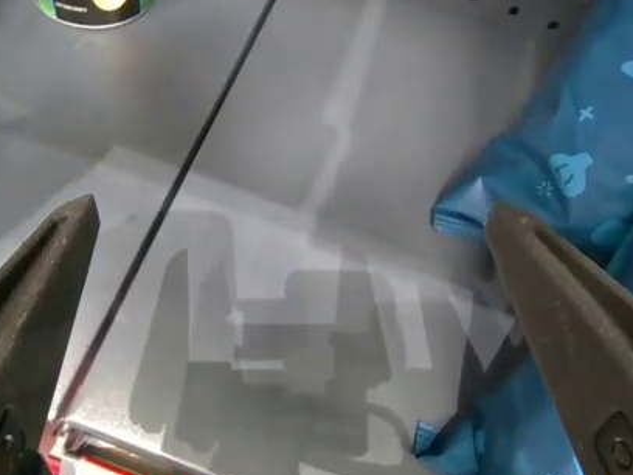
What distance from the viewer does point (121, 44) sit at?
0.265 metres

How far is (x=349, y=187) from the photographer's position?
0.250 m

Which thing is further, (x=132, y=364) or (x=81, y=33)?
(x=81, y=33)

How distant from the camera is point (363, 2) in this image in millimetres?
314

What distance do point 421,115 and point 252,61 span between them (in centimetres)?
9.7

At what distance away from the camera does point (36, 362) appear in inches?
3.25

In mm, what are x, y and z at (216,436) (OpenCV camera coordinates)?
(-37, 74, 184)

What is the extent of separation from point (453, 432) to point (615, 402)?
128mm

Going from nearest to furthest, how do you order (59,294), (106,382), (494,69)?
1. (59,294)
2. (106,382)
3. (494,69)

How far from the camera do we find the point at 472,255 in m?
0.246

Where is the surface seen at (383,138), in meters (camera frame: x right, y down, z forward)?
(0.034, -0.051, 0.268)

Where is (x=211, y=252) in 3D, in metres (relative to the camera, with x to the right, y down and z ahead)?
(-0.046, 0.007, 0.218)

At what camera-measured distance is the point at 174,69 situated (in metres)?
0.263

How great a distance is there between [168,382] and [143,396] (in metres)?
0.010

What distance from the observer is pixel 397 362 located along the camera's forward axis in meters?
0.212

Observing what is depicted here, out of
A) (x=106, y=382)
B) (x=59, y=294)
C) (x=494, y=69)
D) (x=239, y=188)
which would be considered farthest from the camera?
(x=494, y=69)

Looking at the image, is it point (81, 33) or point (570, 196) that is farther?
point (81, 33)

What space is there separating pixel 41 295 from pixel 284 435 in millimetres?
128

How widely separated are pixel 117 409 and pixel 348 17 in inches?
9.85

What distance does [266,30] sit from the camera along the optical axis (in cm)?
28.9

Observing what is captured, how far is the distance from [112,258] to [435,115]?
0.606 feet

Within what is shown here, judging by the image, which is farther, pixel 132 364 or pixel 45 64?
pixel 45 64

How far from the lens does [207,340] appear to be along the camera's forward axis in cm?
20.0
